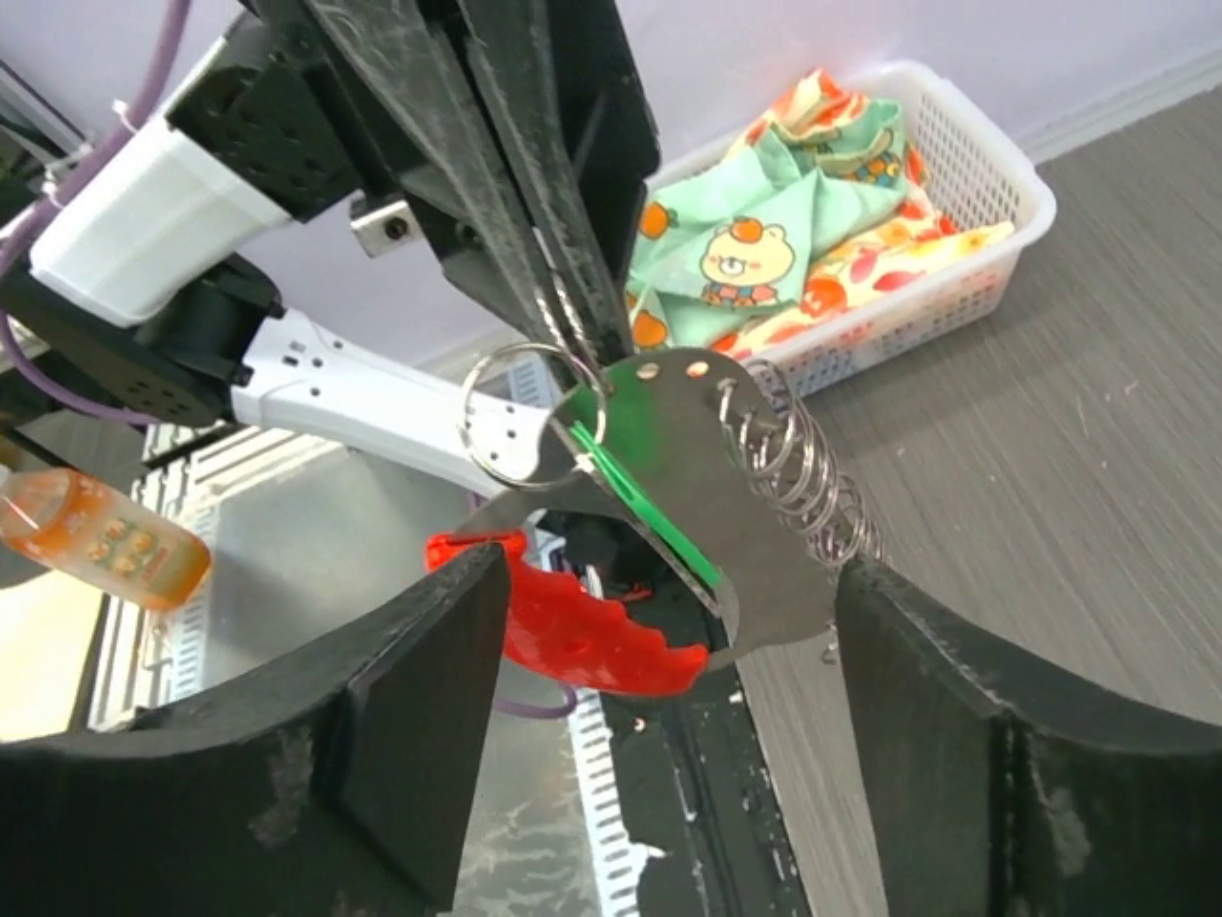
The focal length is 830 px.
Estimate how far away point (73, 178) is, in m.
0.368
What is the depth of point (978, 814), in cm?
7.9
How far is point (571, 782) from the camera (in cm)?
56.9
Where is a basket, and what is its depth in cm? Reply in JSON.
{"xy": [984, 186], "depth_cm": 63.6}
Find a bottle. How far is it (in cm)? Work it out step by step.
Position in the image: (73, 524)
Endpoints: (61, 572), (102, 482)
Size in pixels = sqrt((102 - 61)**2 + (572 - 482)**2) = 99 px
Real size ~ 8.0 cm
Depth = focal length * real size / size in pixels = 830 * 8.0 / 99 = 67.1 cm
